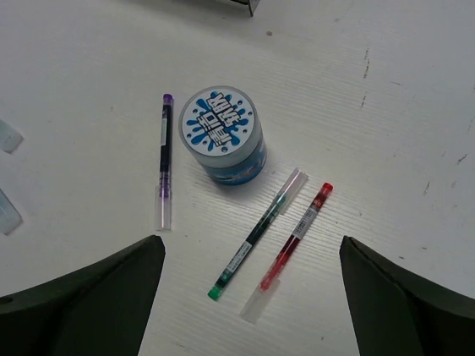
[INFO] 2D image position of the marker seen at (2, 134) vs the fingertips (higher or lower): higher
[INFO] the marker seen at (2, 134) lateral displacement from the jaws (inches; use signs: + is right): -11
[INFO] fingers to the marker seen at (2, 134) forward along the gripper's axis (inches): 8
